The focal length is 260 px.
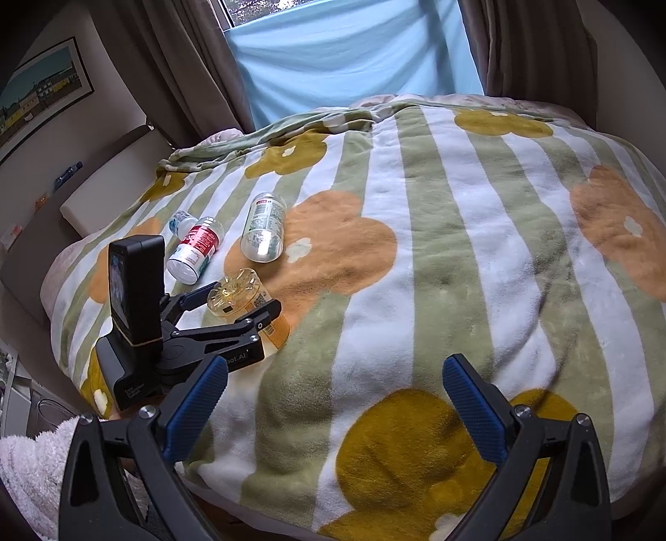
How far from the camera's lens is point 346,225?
0.363 metres

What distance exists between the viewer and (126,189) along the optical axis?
821 mm

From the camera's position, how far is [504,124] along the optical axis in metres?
0.385

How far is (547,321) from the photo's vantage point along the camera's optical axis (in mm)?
187

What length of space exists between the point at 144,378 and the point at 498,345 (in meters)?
0.274

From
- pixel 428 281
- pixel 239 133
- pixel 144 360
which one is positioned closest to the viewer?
pixel 144 360

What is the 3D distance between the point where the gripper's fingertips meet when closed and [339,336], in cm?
11.8

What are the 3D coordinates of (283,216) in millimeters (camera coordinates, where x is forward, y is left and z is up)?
(391, 79, 108)

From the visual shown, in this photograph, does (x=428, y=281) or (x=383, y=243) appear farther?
(x=383, y=243)

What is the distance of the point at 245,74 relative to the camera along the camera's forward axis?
88.5 centimetres

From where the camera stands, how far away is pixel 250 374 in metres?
0.253

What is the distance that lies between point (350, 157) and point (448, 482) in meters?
0.579

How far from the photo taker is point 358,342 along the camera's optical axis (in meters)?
0.234

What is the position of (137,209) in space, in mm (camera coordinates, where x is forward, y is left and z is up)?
(712, 728, 279)

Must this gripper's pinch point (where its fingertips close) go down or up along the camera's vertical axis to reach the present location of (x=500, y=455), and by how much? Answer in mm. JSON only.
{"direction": "down", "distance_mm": 20}

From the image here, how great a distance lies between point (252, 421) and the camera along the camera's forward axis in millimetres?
218

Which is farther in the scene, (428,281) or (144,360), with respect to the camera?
(428,281)

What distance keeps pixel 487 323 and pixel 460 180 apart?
0.273 meters

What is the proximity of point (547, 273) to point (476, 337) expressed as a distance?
0.132m

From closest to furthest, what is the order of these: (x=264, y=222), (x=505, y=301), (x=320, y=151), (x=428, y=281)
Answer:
1. (x=505, y=301)
2. (x=428, y=281)
3. (x=264, y=222)
4. (x=320, y=151)

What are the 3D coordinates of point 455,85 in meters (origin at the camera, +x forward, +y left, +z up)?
(0.784, -0.547, 0.892)

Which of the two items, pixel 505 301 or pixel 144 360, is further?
pixel 505 301

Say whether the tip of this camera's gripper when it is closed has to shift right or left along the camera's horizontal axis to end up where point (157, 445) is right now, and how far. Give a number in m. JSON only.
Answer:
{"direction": "left", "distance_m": 0.056}

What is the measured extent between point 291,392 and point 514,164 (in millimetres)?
486

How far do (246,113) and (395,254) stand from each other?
3.796 feet

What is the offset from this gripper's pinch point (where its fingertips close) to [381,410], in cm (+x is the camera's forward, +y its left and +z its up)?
(6.8, -4.0, -7.1)

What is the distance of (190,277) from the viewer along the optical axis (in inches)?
15.09
